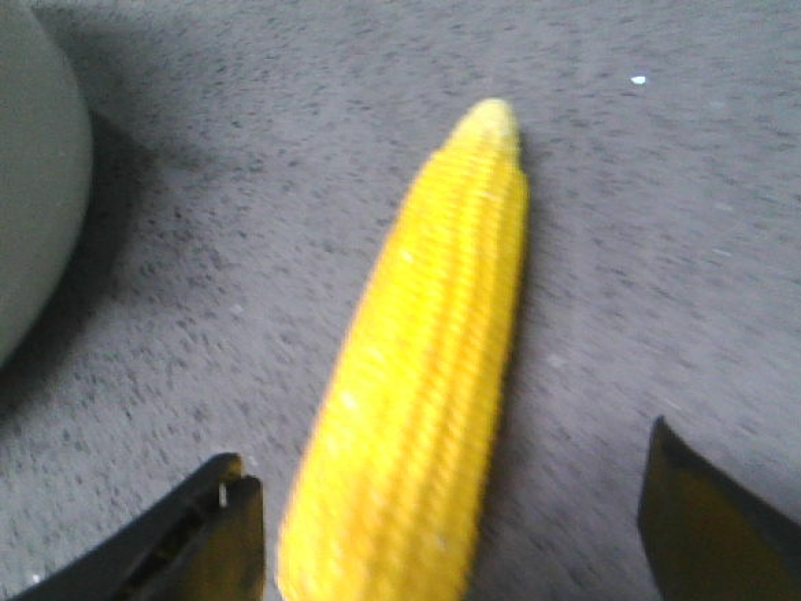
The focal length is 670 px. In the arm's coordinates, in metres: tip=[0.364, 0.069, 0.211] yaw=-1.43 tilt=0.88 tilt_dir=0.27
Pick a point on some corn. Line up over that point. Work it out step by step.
Corn: at (378, 533)
Where the gripper would land: (505, 580)
Gap right in the picture ≈ -0.027 m
Gap up in the picture ≈ 0.006 m
Picture right, in the arm's axes = (cos(yaw), sin(yaw)) = (cos(-1.43), sin(-1.43)) = (0.140, -0.990)
Picture up, in the arm's axes = (-sin(yaw), cos(yaw)) = (0.990, 0.140)
Move = gap right × picture right + gap up × picture up = -0.027 × (0.140, -0.990) + 0.006 × (0.990, 0.140) = (0.002, 0.028) m
Target = tip + move = (0.364, 0.069) + (0.002, 0.028) = (0.366, 0.097) m
Distance to move = √(0.002² + 0.028²) = 0.028 m
Lined up to begin with (within 0.02 m)? 0.028 ≥ 0.02, so no
